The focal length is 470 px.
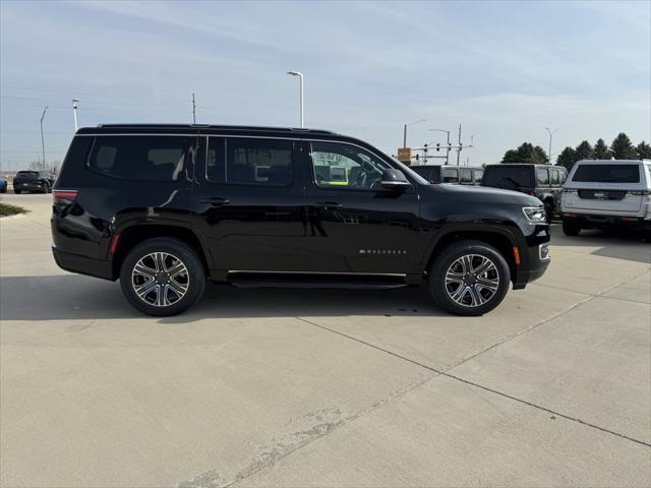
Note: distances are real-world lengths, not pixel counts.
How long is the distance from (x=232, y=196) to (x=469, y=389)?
291cm

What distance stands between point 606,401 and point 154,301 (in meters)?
4.12

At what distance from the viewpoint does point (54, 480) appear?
7.75ft

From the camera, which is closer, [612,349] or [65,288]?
[612,349]

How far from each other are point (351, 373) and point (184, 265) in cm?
221

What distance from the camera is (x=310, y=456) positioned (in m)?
2.59

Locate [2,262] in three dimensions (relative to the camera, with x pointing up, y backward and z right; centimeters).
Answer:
(-31, -764, -525)

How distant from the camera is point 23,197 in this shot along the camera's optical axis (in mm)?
26156

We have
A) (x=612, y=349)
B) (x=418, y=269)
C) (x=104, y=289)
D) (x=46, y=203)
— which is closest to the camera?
(x=612, y=349)

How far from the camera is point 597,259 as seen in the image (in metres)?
8.70

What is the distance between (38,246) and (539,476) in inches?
382

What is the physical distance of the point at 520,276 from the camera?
16.8 feet

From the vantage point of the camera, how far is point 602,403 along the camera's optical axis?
3.24 m

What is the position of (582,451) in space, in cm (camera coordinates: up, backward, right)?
(-118, -267, 146)

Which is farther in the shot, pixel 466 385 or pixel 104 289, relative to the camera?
pixel 104 289

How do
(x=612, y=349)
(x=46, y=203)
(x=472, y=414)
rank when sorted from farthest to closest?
1. (x=46, y=203)
2. (x=612, y=349)
3. (x=472, y=414)

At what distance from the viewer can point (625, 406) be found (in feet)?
10.5

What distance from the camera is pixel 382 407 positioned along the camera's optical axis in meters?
3.12

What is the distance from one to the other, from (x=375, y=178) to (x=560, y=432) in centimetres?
295

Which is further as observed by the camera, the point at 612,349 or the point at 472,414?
the point at 612,349

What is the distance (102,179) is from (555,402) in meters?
4.57

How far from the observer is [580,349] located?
4203 mm

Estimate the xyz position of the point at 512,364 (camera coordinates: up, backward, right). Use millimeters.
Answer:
(-986, -3844, 1527)
